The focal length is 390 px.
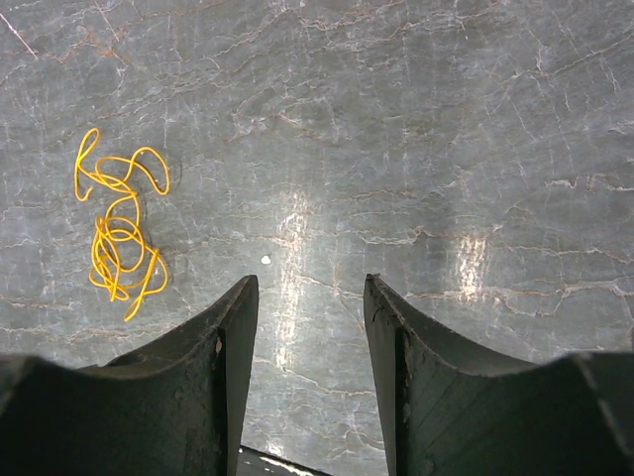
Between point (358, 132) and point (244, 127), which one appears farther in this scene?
point (244, 127)

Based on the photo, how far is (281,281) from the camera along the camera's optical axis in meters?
0.282

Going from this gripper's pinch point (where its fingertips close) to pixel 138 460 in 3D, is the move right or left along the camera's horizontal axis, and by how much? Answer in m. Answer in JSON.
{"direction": "left", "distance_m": 0.023}

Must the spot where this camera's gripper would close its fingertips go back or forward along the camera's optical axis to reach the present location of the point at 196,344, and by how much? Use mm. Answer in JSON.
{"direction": "back", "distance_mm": 65}

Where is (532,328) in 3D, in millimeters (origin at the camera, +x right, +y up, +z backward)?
(133, -55, -235)

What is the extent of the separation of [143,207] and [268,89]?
13.9 centimetres

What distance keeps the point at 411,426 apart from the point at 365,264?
0.606 ft

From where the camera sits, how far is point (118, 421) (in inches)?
1.93

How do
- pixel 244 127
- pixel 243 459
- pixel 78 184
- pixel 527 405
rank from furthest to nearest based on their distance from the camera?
pixel 78 184 → pixel 243 459 → pixel 244 127 → pixel 527 405

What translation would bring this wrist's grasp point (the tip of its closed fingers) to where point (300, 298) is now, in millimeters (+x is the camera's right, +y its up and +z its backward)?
(-8, -25, -129)

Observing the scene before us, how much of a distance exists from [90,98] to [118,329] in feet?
0.644

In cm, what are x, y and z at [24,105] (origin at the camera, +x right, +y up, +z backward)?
(-26.1, 11.9, -34.3)

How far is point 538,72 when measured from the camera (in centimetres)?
22.4

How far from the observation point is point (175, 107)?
297 mm

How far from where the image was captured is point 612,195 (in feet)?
0.714

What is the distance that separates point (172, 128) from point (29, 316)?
23.3cm

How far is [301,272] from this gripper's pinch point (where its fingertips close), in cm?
12.7

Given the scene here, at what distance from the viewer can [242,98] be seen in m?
0.280

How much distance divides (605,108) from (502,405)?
0.238 m

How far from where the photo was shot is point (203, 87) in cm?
28.9

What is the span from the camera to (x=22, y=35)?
13.28 inches

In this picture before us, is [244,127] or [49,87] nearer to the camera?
[244,127]

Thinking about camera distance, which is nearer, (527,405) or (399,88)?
(527,405)

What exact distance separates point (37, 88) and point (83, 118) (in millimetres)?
59

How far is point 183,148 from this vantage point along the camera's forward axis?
29.7 cm

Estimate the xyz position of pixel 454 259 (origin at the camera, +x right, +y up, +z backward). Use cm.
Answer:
(8.8, -1.3, -24.5)

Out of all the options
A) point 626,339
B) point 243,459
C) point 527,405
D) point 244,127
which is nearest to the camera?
point 527,405
